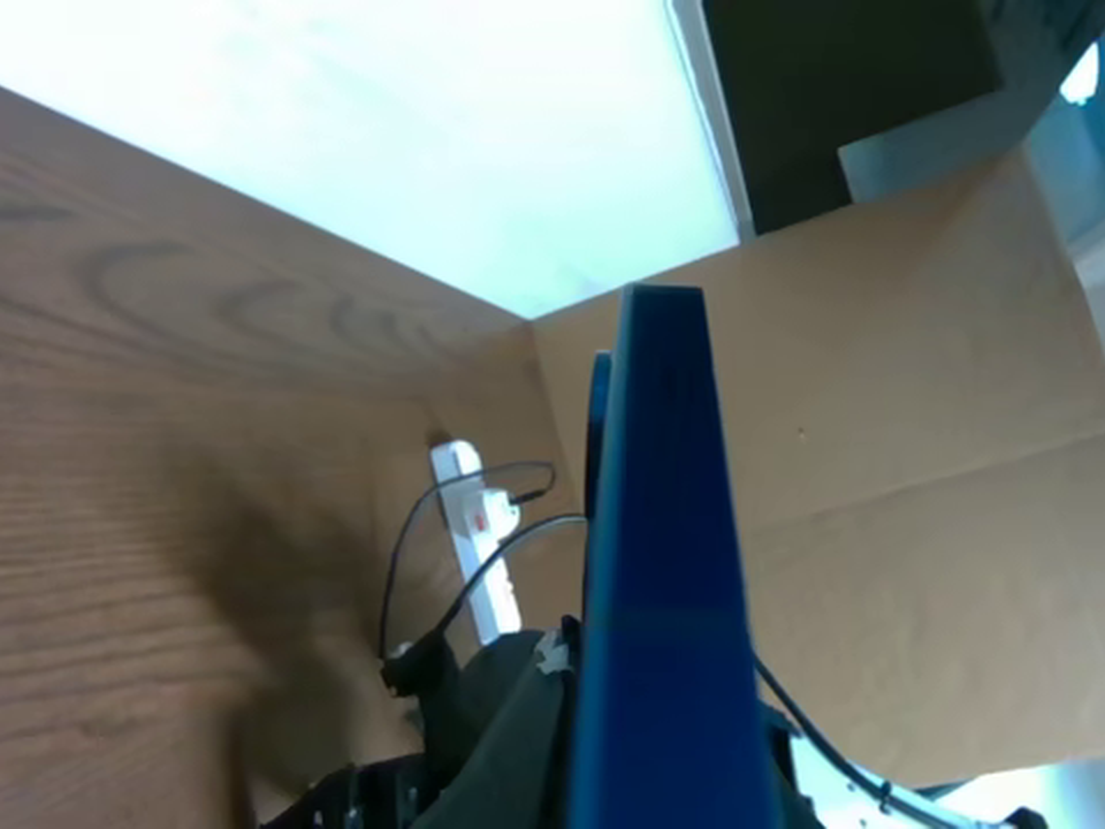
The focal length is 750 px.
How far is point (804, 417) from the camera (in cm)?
108.1
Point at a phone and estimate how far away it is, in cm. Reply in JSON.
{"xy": [661, 530], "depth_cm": 7.7}
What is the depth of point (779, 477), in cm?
108.8
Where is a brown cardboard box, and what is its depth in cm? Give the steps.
Pixel: (926, 464)
Edge pixels: (836, 212), (1024, 766)
Span in pixels = √((1024 − 836)² + (766 − 212)²) = 585 px
Real span ≈ 80.3 cm
Depth = focal length × real span ÷ span in pixels = 750 × 80.3 ÷ 585 = 102.9 cm
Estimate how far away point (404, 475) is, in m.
0.70
